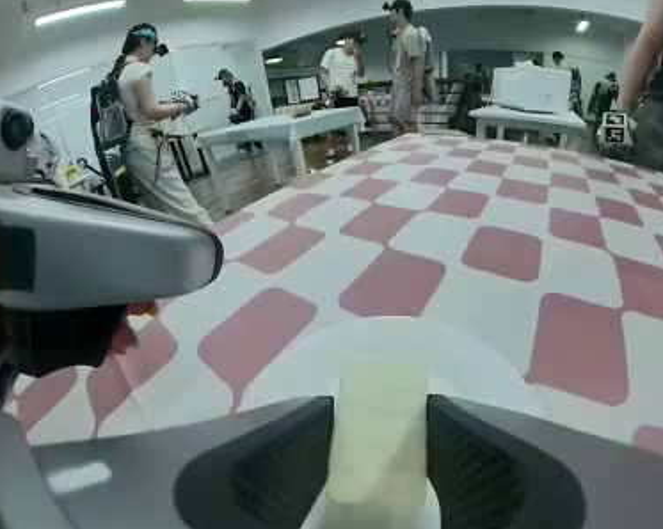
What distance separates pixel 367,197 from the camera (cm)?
36.0
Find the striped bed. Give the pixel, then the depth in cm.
Striped bed not visible.
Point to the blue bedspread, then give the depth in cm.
Not found.
